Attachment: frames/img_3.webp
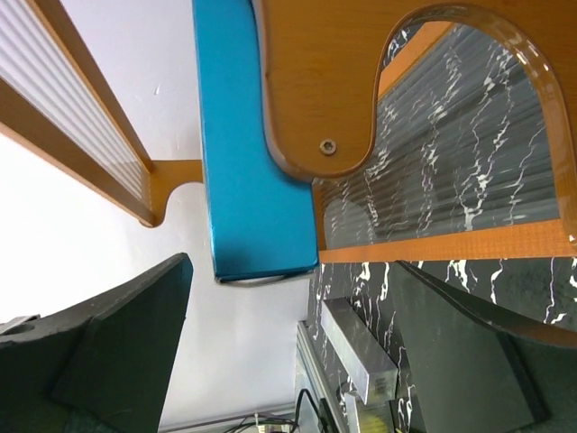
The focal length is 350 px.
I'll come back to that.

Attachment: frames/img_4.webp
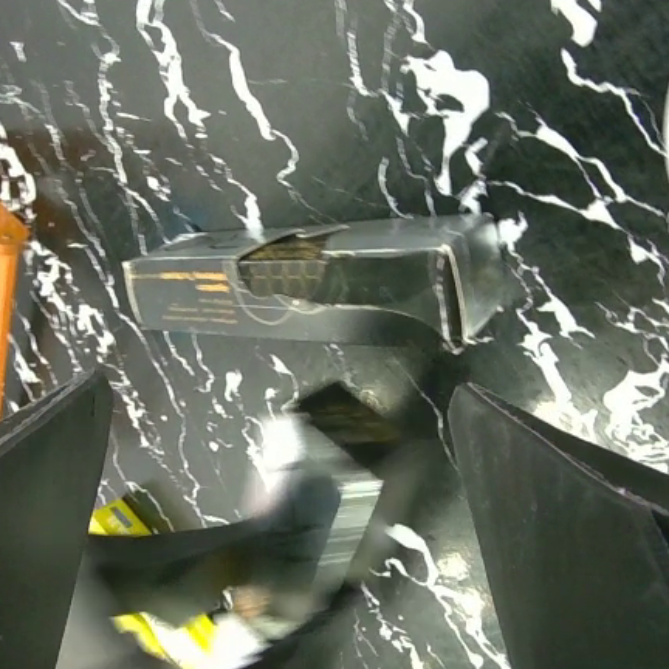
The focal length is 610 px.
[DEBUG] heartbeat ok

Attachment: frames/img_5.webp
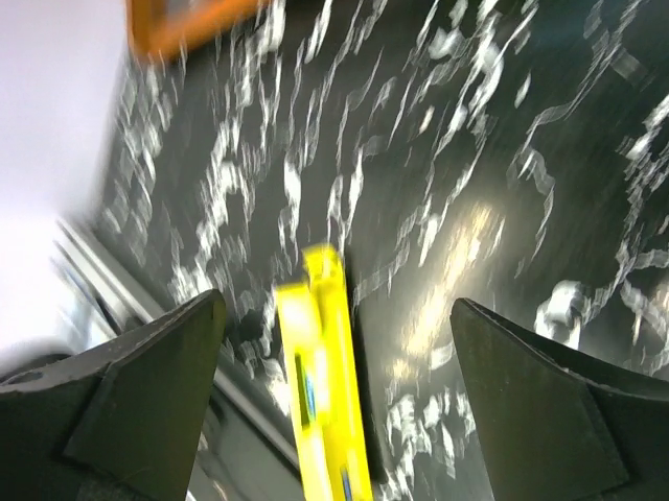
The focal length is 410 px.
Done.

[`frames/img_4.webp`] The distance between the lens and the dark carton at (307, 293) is 0.26 metres.
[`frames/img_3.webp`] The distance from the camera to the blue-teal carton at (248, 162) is 0.13 metres.
